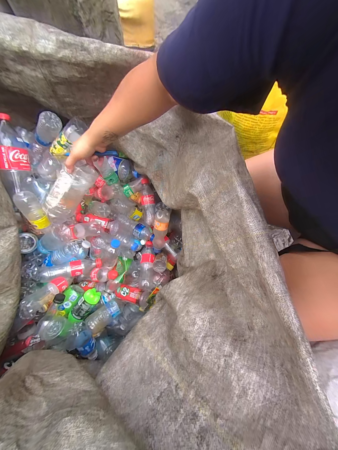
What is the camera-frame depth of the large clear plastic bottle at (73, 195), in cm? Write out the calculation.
Edge pixels: (86, 163), (50, 220)
True size across the line of sight ≈ 19.4 cm
Apparent size = √((86 − 50)² + (220 − 163)²) = 67 px
Focal length ≈ 160 px
Distance from the camera = focal length × true size / apparent size = 160 × 19.4 / 67 = 46.3 cm
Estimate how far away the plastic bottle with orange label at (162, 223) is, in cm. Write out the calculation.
Edge pixels: (163, 203), (157, 250)
True size across the line of sight ≈ 18.0 cm
Apparent size = √((163 − 157)² + (250 − 203)²) = 47 px
Distance from the camera = focal length × true size / apparent size = 160 × 18.0 / 47 = 61.3 cm
